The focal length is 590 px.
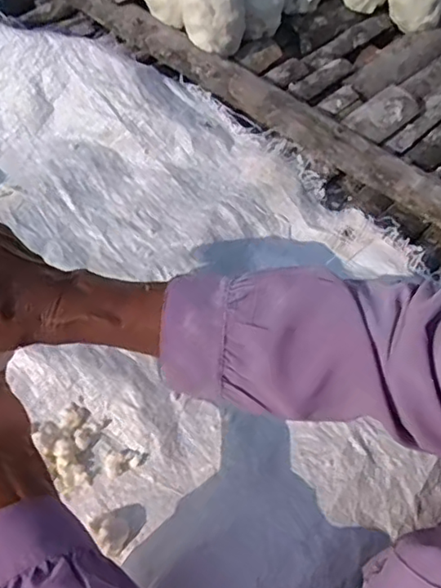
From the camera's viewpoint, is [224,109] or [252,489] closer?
[252,489]

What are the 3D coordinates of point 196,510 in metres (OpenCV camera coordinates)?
(-0.019, 0.176, 0.475)

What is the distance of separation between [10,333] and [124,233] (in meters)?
0.318

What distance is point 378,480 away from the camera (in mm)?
467

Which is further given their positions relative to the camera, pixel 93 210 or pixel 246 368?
pixel 93 210

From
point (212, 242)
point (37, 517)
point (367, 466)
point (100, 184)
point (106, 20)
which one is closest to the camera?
point (37, 517)

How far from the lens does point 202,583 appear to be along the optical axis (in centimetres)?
42.9

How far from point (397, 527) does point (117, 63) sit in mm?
583

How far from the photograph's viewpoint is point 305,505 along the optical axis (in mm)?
458

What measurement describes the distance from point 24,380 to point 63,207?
217 mm

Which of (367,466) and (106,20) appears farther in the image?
(106,20)

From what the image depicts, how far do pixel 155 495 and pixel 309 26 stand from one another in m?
0.655

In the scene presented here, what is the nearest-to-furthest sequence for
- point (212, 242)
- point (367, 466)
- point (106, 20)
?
point (367, 466) < point (212, 242) < point (106, 20)

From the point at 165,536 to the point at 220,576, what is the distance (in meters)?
0.059

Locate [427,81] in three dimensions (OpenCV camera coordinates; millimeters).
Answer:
(272, -277, 771)

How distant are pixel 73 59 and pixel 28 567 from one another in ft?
1.902

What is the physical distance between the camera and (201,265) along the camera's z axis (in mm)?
611

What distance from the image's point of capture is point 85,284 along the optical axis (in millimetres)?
378

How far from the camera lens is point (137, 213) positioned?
0.679 metres

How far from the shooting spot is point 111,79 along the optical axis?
0.708 m

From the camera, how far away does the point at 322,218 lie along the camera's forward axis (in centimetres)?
62.6

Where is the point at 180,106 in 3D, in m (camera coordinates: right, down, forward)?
(-0.046, -0.222, 0.715)

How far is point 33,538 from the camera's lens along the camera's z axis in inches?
13.51
